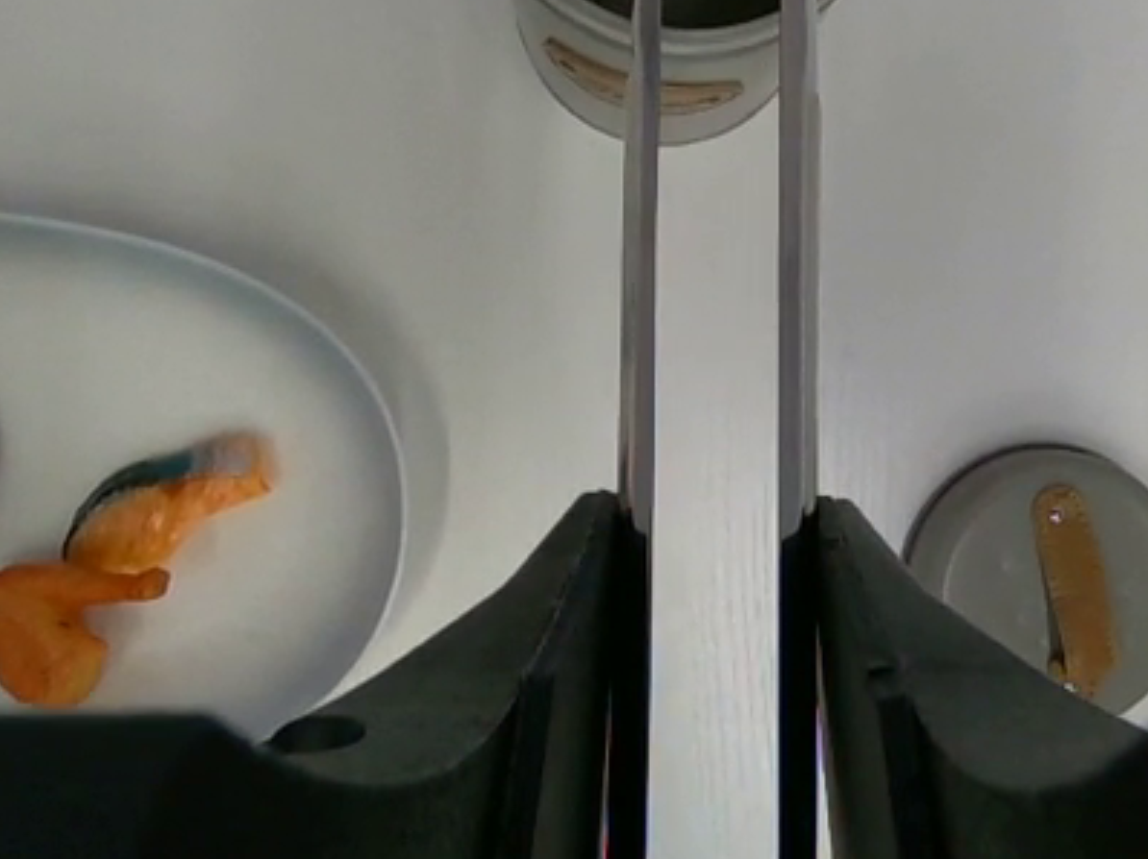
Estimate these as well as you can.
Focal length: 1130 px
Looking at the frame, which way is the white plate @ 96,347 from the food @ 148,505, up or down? up
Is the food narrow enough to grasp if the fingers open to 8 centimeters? yes
